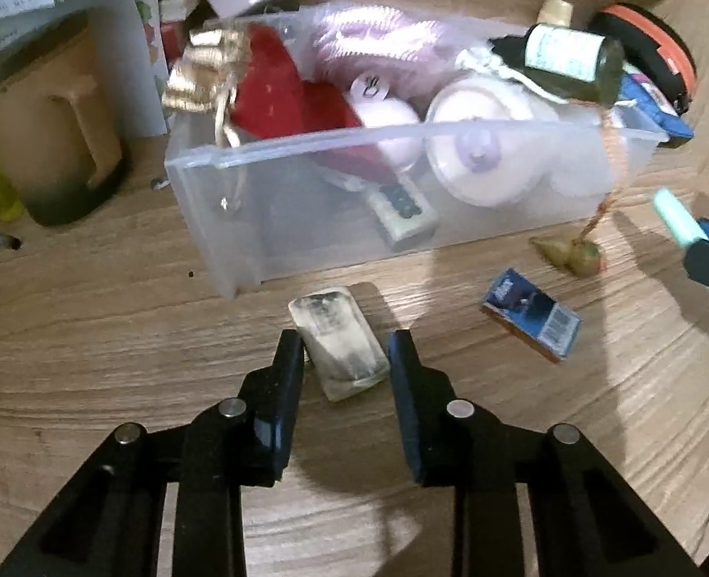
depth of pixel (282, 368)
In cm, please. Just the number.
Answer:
10.0
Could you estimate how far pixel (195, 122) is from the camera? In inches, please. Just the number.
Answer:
3.8
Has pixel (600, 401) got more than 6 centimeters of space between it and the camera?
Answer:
yes
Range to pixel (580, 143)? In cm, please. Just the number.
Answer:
12.7
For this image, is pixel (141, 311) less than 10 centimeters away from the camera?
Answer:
no
